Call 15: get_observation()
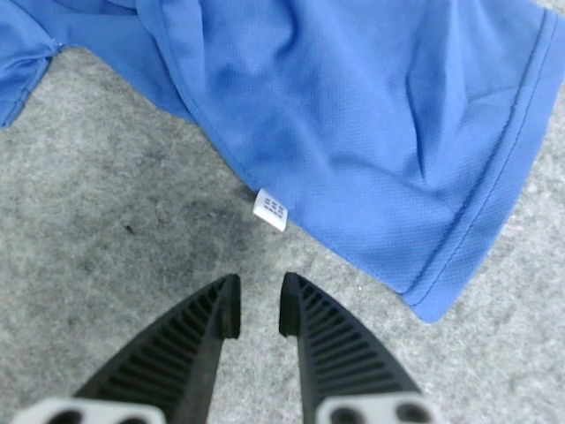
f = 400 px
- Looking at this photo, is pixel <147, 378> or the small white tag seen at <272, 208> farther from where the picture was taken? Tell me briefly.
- The small white tag seen at <272, 208>.
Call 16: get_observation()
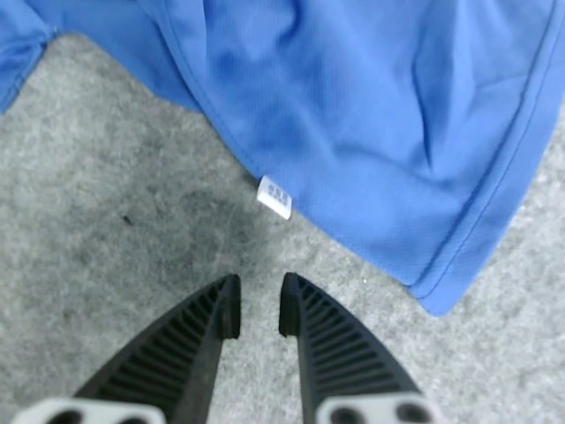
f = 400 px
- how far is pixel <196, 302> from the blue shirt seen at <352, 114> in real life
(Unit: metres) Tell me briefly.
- Around 0.111 m, point to point.
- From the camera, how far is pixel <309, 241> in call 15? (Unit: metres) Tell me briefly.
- Its depth is about 0.173 m.
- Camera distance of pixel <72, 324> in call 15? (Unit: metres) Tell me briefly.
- About 0.153 m from the camera.
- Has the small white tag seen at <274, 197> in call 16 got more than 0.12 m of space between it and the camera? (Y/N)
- Y
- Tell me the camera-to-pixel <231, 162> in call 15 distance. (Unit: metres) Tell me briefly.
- Roughly 0.174 m from the viewpoint.
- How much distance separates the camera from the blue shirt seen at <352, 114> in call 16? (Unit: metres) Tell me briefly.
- The blue shirt seen at <352, 114> in call 16 sits about 0.179 m away.
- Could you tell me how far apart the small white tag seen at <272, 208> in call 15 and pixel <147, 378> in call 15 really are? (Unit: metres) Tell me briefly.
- Just about 0.095 m.
